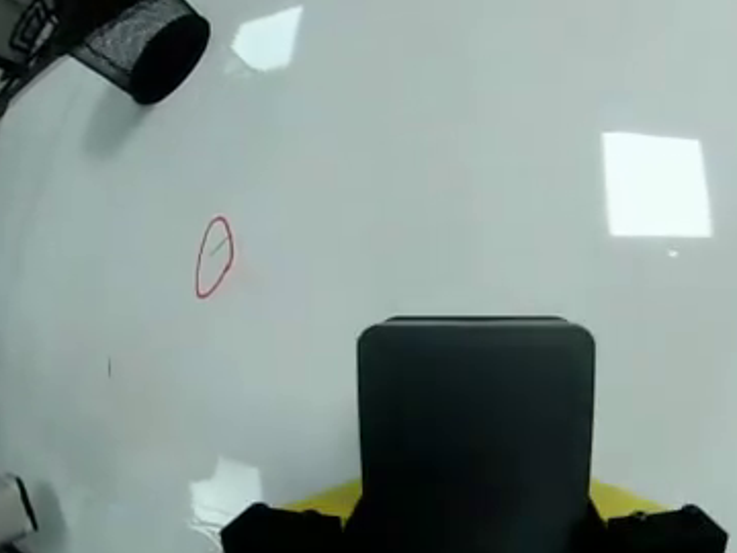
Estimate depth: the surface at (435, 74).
21.5 centimetres

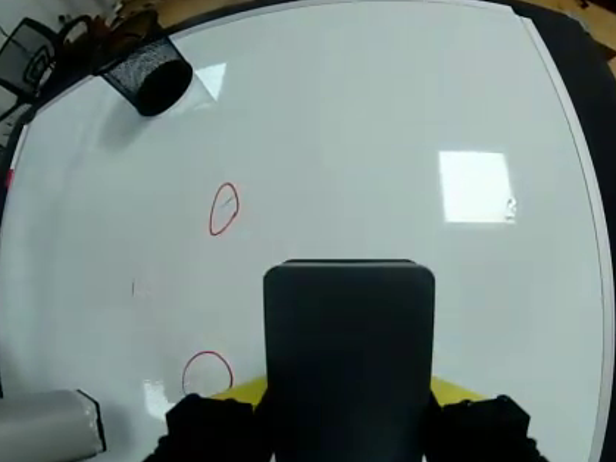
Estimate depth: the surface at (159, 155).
29.5 centimetres

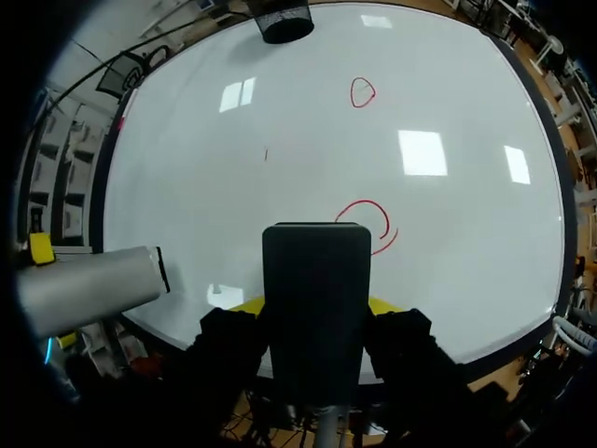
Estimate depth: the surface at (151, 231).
20.8 centimetres

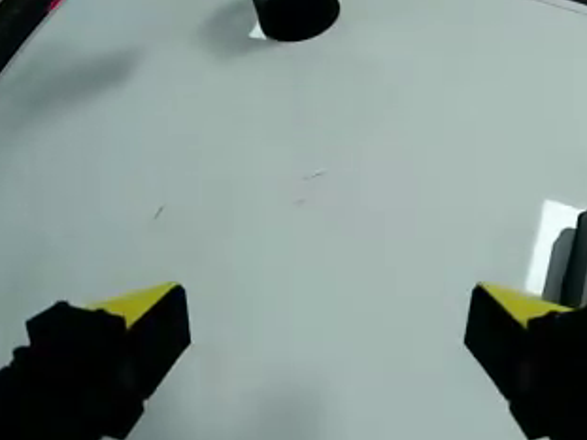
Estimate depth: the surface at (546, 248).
23.0 centimetres

